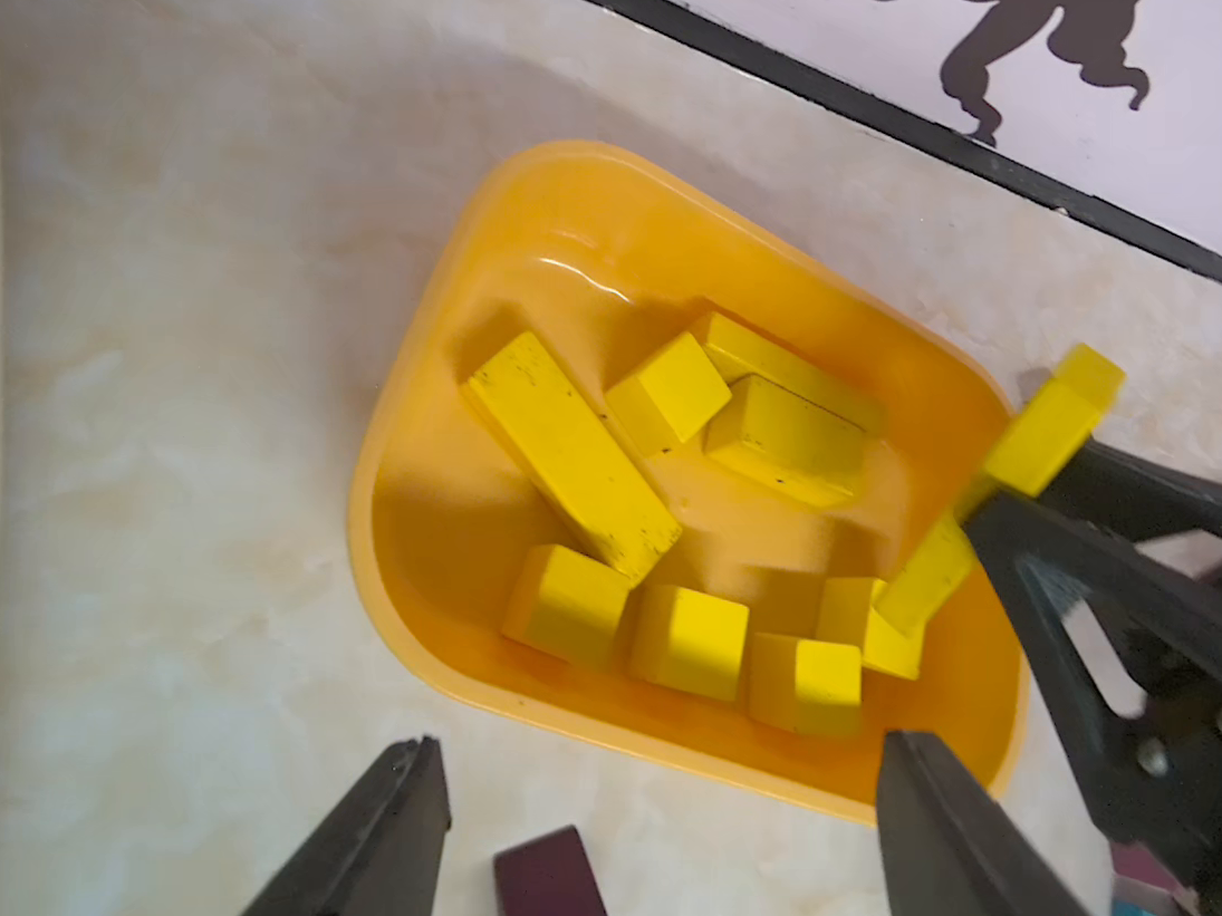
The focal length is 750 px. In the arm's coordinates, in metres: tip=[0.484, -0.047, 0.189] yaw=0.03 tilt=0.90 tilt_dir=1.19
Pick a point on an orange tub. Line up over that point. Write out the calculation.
Orange tub: at (592, 254)
Spot straight below the gripper: (467, 715)
Offset right in the image: about 0.047 m
Offset up in the image: about 0.149 m
Image right, in the arm's axes = (cos(yaw), sin(yaw)) = (cos(0.03), sin(0.03)) = (1.000, 0.030)
Image up, in the arm's axes = (-sin(yaw), cos(yaw)) = (-0.030, 1.000)
Move = offset right * image right + offset up * image up = 0.047 * (1.000, 0.030) + 0.149 * (-0.030, 1.000) = (0.043, 0.150) m
New position = tip + move = (0.484, -0.047) + (0.043, 0.150) = (0.527, 0.103) m
Length of the move = sqrt(0.043^2 + 0.150^2) = 0.156 m
Already lined up (within 0.02 m)? 0.156 >= 0.02, so no
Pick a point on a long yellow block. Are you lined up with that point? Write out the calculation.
Long yellow block: at (525, 394)
Spot straight below the gripper: (467, 715)
Offset right in the image: about 0.023 m
Offset up in the image: about 0.092 m
Image right, in the arm's axes = (cos(yaw), sin(yaw)) = (cos(0.03), sin(0.03)) = (1.000, 0.030)
Image up, in the arm's axes = (-sin(yaw), cos(yaw)) = (-0.030, 1.000)
Move = offset right * image right + offset up * image up = 0.023 * (1.000, 0.030) + 0.092 * (-0.030, 1.000) = (0.020, 0.093) m
New position = tip + move = (0.484, -0.047) + (0.020, 0.093) = (0.504, 0.046) m
Length of the move = sqrt(0.020^2 + 0.093^2) = 0.095 m
Lined up (within 0.02 m)? 0.095 >= 0.02, so no
